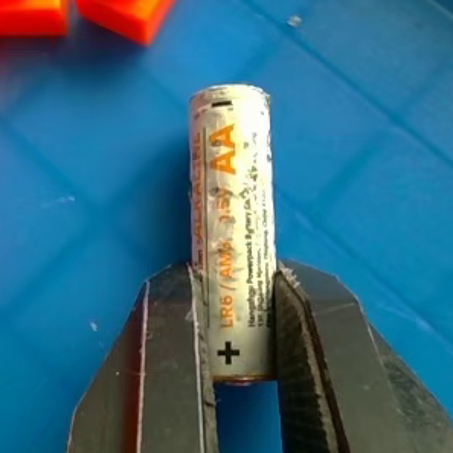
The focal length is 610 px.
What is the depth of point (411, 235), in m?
0.114
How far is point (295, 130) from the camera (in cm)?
11.9
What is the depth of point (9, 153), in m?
0.115
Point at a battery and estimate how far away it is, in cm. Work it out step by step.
Position in the image: (232, 218)
Edge pixels: (227, 86), (239, 381)
Apparent span = √((239 − 227)² + (381 − 86)²) = 295 px
Actual span ≈ 4.6 cm
Distance = focal length × actual span ÷ apparent span = 610 × 4.6 ÷ 295 = 9.5 cm
